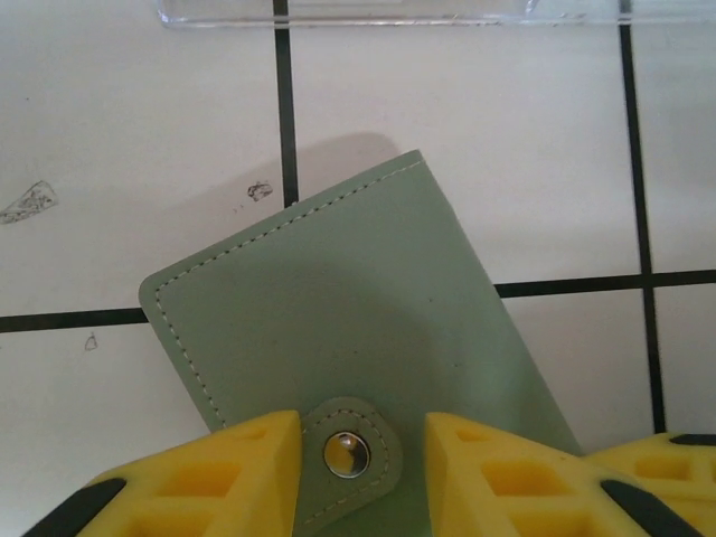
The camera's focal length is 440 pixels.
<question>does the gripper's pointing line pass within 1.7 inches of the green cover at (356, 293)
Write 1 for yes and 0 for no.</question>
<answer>1</answer>
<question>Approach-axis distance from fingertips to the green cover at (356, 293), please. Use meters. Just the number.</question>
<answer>0.016</answer>
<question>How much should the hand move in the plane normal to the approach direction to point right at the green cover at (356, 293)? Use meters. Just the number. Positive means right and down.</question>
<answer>[-0.001, -0.025]</answer>
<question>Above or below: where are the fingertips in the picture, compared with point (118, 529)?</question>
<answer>above</answer>
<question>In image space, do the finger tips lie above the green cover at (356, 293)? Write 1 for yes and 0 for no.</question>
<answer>0</answer>
